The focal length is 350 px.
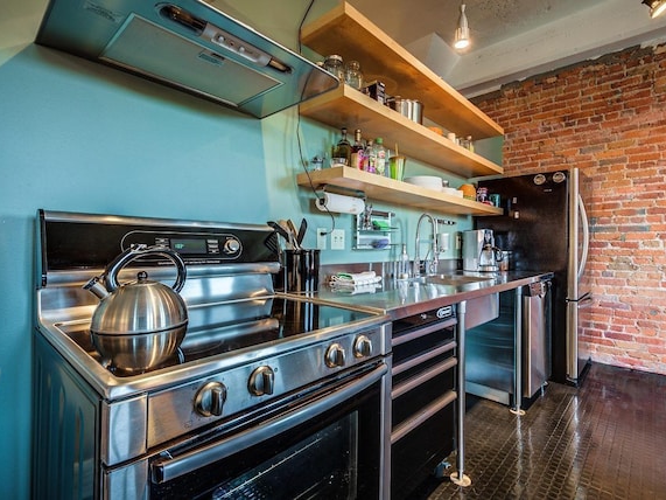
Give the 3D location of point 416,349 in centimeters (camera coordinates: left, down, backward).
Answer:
(-32, 38, -133)

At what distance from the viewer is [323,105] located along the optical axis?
1.69m

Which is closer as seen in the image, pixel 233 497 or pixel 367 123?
pixel 233 497

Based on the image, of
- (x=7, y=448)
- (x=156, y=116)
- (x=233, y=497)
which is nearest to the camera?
(x=233, y=497)

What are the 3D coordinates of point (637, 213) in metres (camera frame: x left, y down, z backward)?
(-2.66, -0.32, -3.07)

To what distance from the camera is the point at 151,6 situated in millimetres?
888

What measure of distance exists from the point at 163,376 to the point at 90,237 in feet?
2.18

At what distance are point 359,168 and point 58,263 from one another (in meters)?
1.35

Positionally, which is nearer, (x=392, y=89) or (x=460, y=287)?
(x=460, y=287)

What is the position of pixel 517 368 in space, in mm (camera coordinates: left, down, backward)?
(-1186, 762, -2261)

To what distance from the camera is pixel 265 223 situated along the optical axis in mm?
1645

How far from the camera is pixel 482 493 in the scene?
4.92 feet

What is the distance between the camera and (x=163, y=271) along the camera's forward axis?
3.85 ft

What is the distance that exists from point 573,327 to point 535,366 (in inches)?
23.4

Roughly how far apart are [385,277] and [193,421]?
5.81ft

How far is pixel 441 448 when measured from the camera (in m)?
1.51

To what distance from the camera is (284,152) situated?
175 centimetres

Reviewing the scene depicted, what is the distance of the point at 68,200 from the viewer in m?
1.10

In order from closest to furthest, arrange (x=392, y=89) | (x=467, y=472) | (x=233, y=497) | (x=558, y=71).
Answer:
(x=233, y=497) < (x=467, y=472) < (x=392, y=89) < (x=558, y=71)

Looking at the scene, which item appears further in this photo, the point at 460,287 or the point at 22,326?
the point at 460,287

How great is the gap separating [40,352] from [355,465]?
0.97m

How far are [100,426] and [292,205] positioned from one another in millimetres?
1331

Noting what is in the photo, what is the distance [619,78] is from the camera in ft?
10.3
